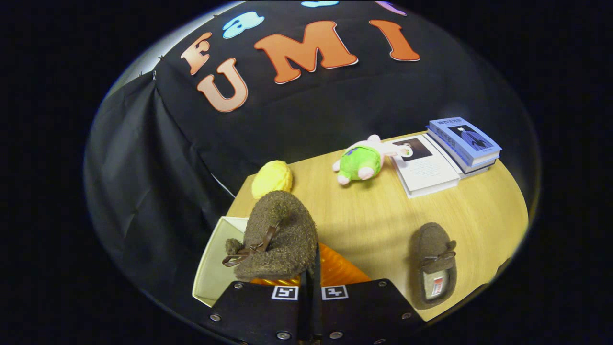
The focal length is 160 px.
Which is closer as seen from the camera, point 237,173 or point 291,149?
point 291,149

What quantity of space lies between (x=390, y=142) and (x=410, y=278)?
0.502 m

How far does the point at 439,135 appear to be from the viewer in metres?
0.371

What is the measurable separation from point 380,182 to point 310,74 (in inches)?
20.76

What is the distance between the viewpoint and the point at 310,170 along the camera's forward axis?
24.50 inches

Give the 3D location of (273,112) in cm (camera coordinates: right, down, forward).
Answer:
(-16.6, -34.2, 63.3)

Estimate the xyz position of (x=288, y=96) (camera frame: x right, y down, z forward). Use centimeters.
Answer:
(-9.3, -39.9, 57.1)

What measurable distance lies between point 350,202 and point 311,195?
0.455ft

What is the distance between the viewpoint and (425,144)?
0.420 metres

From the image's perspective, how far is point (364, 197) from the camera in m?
0.414

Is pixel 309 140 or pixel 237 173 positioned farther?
pixel 237 173

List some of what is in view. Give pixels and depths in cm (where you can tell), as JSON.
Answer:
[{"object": "white book", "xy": [424, 165], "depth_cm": 36.1}, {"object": "brown shoe", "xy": [278, 237]}, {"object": "yellow ball", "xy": [272, 178], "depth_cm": 50.8}, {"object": "storage box", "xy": [210, 268], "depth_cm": 21.0}]

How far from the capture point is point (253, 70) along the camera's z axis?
48.2 cm

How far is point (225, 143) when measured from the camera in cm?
77.9

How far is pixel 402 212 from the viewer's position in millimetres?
325

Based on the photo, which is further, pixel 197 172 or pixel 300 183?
pixel 197 172

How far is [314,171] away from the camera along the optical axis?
60.3 centimetres

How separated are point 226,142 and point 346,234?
0.807 metres
